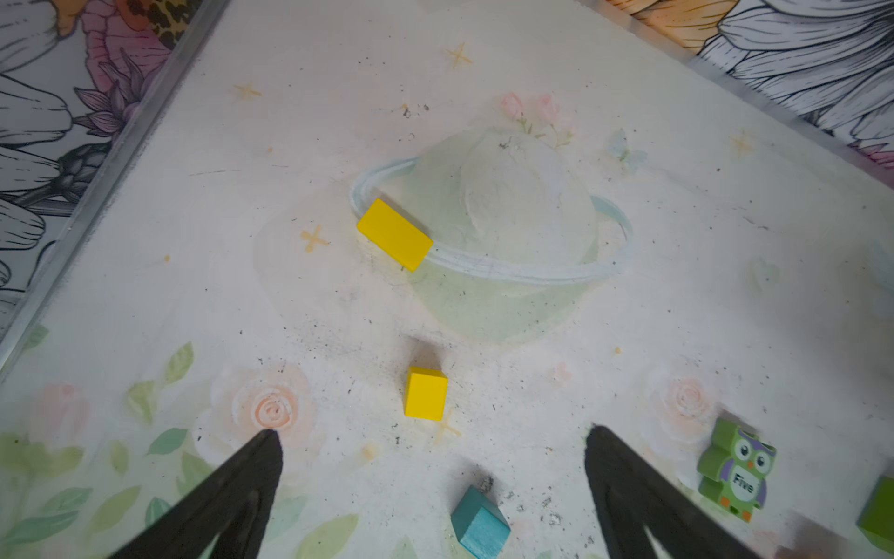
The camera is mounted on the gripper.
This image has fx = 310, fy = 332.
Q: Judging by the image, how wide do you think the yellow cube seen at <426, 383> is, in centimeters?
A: 3.2
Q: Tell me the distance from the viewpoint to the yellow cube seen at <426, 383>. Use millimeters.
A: 242
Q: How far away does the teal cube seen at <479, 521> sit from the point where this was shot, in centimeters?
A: 23.6
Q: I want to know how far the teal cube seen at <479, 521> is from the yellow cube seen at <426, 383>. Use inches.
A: 4.1
